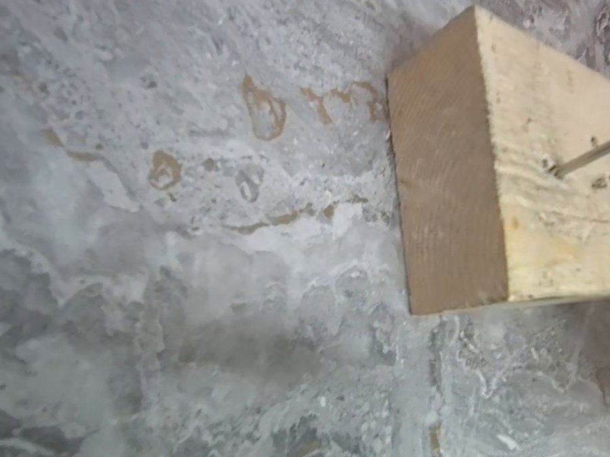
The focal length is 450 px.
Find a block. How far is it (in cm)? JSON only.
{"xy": [512, 235], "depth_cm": 12.5}
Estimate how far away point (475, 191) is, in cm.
13.0
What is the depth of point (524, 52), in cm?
14.2
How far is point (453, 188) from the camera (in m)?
0.136
